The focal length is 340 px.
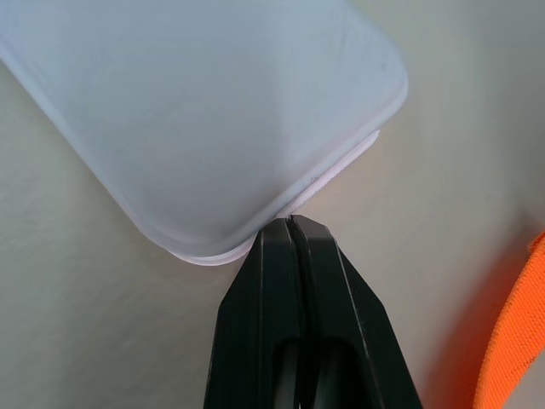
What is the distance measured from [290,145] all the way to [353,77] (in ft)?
0.114

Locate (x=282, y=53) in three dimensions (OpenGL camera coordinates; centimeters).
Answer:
(0.5, 4.9, -10.9)

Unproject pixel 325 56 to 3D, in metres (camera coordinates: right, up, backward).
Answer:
(0.019, 0.049, -0.110)

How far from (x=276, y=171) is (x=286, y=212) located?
12 millimetres

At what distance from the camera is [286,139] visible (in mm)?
99

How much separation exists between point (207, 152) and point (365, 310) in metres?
0.060

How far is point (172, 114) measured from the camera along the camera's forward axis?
0.098 m

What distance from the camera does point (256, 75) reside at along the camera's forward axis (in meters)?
0.105

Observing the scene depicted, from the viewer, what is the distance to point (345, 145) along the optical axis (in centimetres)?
10.2

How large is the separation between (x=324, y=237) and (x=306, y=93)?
53mm

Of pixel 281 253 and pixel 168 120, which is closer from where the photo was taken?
pixel 281 253

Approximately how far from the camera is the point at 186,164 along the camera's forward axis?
3.67 inches

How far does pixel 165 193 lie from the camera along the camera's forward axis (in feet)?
0.295

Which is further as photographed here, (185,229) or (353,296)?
(185,229)

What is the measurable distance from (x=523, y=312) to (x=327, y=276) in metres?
0.080

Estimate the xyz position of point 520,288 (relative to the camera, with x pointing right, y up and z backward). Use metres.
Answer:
(0.081, -0.027, -0.107)

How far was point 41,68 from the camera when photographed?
0.322 ft

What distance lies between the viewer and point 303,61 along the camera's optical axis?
0.356 ft

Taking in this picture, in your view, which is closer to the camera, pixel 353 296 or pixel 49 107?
pixel 353 296

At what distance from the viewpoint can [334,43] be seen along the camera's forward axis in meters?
0.113
